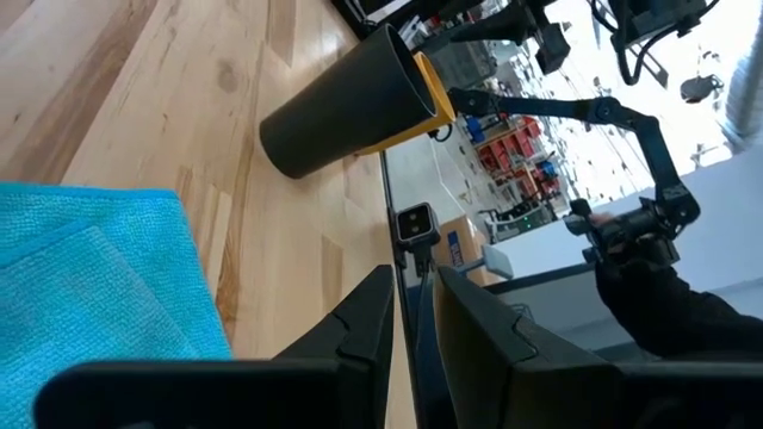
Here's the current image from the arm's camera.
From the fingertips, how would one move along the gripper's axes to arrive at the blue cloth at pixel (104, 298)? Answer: 0.125 m to the left / 0.029 m down / 0.039 m forward
